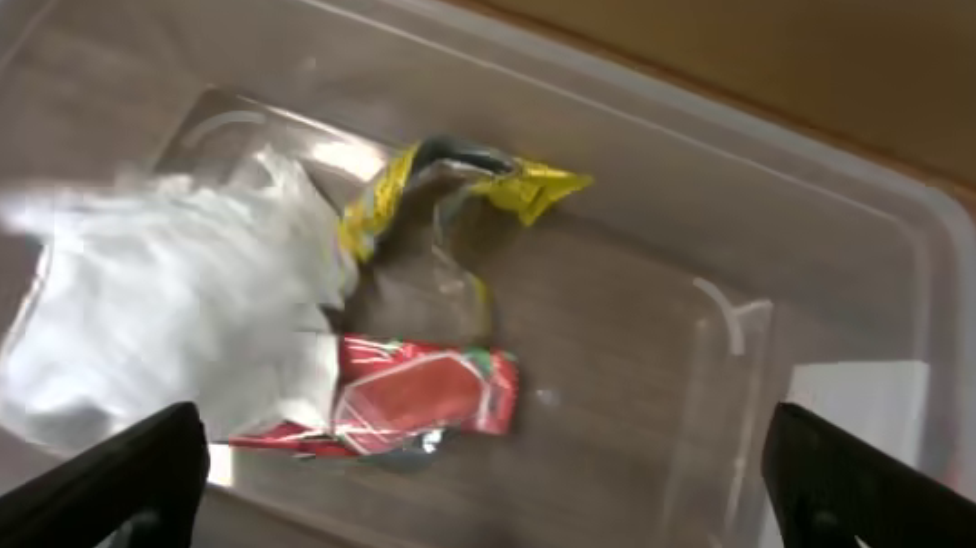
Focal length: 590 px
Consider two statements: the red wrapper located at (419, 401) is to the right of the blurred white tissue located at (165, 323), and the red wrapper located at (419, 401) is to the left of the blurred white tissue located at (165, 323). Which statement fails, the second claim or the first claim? the second claim
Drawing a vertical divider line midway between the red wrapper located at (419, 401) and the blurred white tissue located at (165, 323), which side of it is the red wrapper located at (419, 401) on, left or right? right
